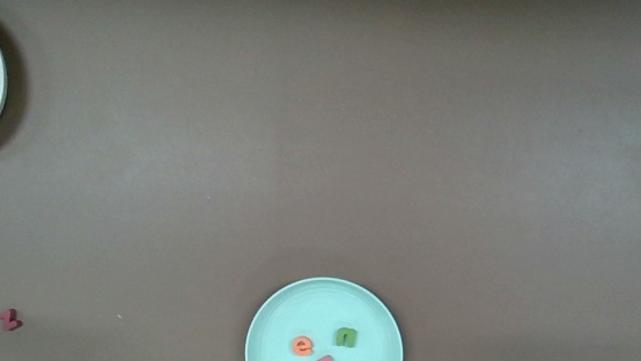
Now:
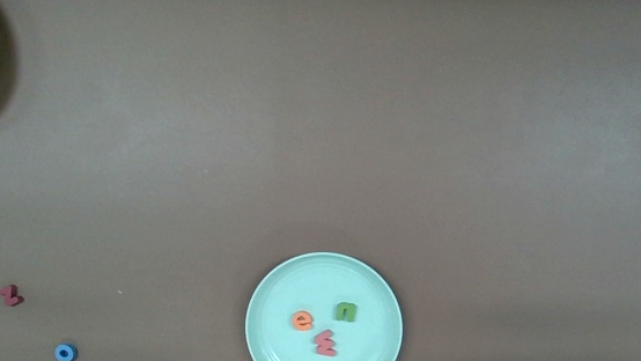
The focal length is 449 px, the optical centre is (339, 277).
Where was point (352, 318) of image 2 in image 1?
[352, 344]
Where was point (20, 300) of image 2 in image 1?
[18, 324]
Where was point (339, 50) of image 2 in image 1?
[341, 82]
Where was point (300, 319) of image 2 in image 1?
[300, 345]
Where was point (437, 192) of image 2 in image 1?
[437, 219]
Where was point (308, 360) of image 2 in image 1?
out of view
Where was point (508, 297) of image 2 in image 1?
[508, 323]
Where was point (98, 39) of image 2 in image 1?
[108, 71]
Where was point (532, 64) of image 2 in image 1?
[527, 96]
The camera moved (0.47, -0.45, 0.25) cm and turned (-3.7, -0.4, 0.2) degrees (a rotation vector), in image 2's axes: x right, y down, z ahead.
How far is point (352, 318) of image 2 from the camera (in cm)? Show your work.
Same point in image 1: (352, 344)
Lens distortion: small
With the camera's turn undone = (352, 344) rotated by (3.7, 0.4, -0.2) degrees = (355, 315)
Shift in x = 355 - 352 = 3 px, too small to triangulate
Depth by eye ≈ 58.0 cm
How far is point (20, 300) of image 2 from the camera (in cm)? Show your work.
Same point in image 1: (18, 324)
Lens distortion: small
With the camera's turn undone = (18, 324) rotated by (3.7, 0.4, -0.2) degrees = (24, 296)
Shift in x = 24 - 20 = 4 px, too small to triangulate
Depth by eye ≈ 59.3 cm
